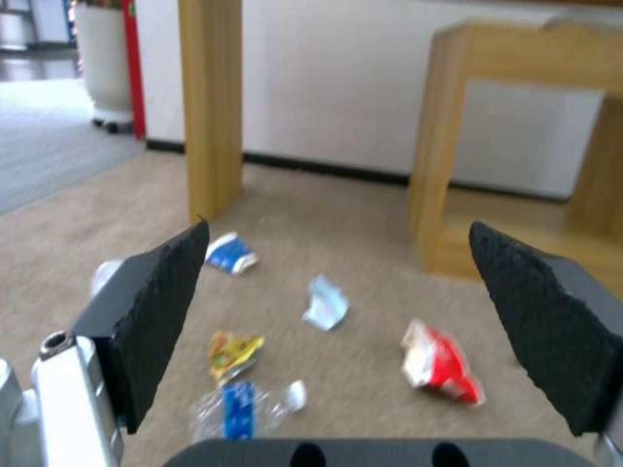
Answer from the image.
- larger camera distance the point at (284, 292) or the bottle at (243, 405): the point at (284, 292)
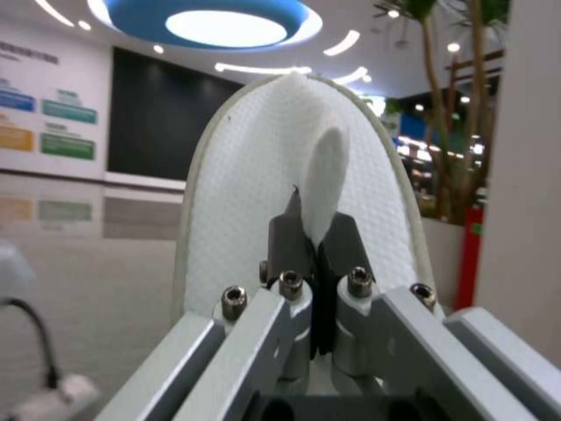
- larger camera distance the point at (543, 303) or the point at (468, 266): the point at (468, 266)
